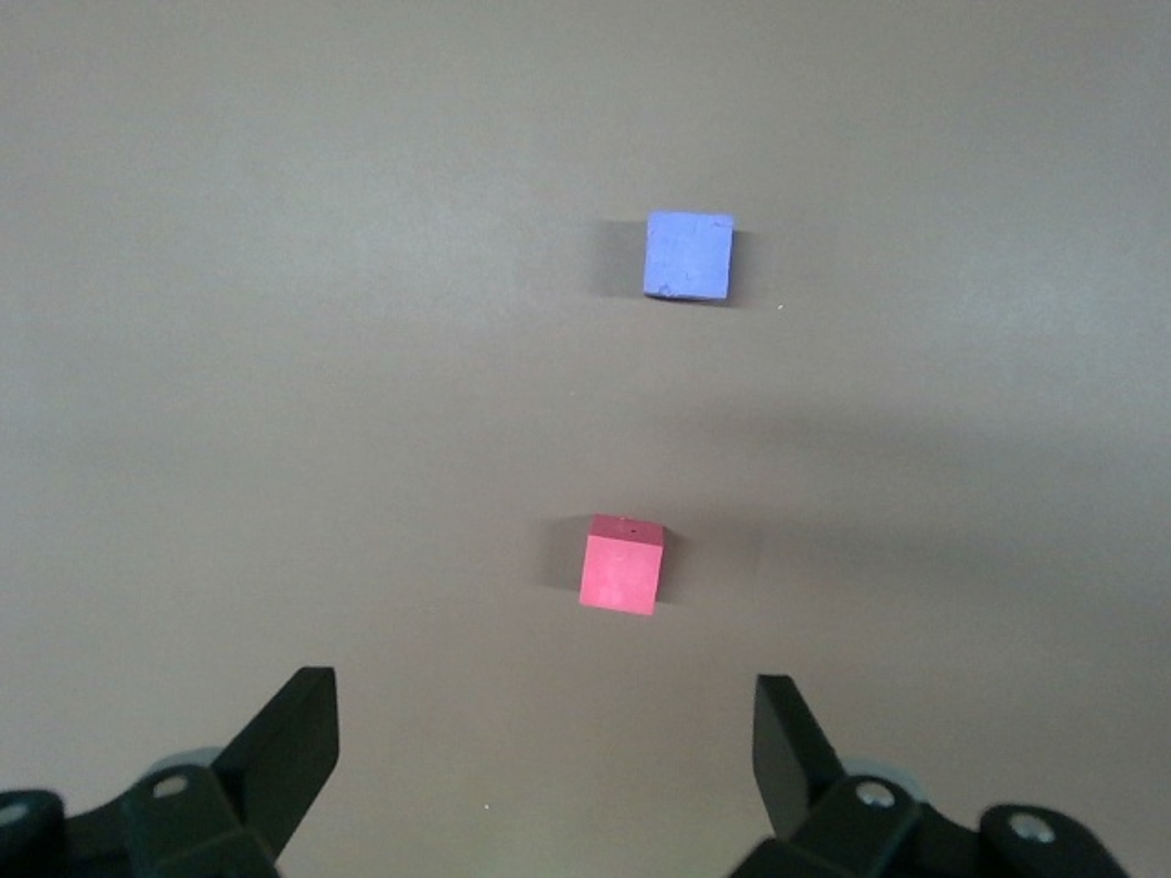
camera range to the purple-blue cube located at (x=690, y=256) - 0.518m
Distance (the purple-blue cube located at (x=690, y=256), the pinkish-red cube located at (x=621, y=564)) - 0.241m
